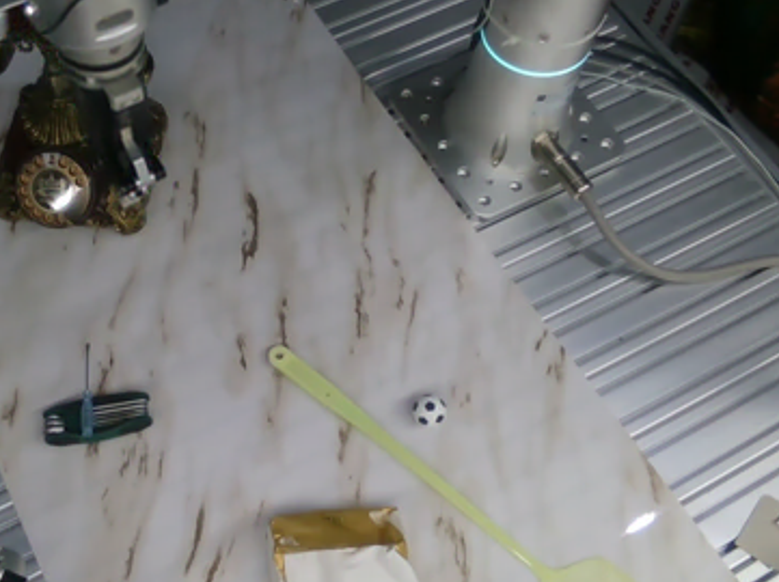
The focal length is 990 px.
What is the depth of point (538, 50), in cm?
105.4
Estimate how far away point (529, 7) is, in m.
1.013
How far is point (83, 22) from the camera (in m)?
0.711
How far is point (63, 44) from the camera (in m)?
0.734
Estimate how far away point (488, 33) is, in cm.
108.9
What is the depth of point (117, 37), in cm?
73.2
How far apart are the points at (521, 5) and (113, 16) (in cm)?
48.7
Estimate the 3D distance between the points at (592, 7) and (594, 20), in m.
0.028
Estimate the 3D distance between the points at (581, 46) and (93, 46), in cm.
57.1
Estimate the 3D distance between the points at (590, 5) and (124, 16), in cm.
51.9
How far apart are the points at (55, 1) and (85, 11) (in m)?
0.022
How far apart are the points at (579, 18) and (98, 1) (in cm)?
54.3
